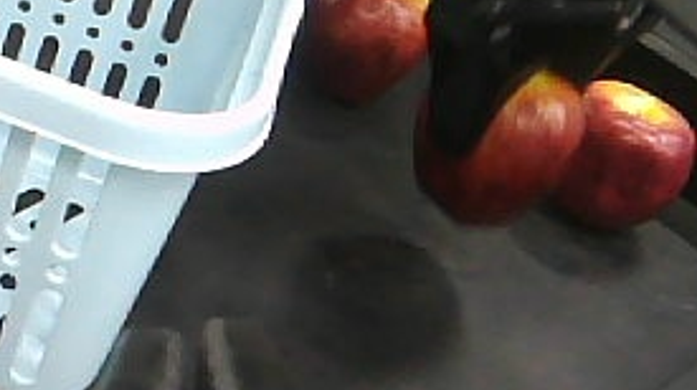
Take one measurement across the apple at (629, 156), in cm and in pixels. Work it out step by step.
Actual size ≈ 7.8 cm
Endpoints: (608, 229), (648, 95)
Apparent size = sqrt((648 - 608)^2 + (229 - 95)^2) = 140 px
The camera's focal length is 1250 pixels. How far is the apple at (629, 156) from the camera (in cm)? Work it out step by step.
Depth = focal length * actual size / apparent size = 1250 * 7.8 / 140 = 69.6 cm
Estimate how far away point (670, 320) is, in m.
0.656
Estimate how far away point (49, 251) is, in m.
0.408
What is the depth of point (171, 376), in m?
0.103
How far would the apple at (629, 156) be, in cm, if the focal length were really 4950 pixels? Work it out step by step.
Depth = focal length * actual size / apparent size = 4950 * 7.8 / 140 = 275.8 cm
